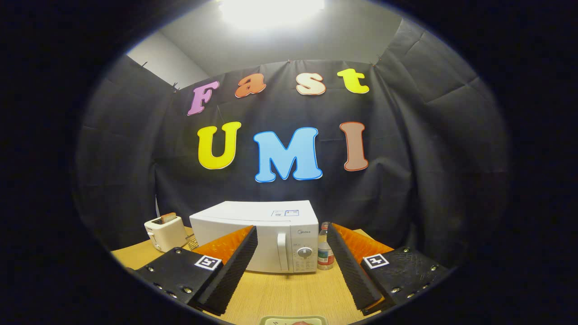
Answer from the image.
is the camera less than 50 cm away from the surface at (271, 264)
yes
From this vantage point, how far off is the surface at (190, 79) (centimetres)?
131.3 cm
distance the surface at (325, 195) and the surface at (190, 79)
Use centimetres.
236.5 cm
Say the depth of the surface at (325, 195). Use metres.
0.721 m
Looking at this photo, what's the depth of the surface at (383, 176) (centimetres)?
67.2 cm
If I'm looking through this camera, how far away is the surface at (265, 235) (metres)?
0.345 m
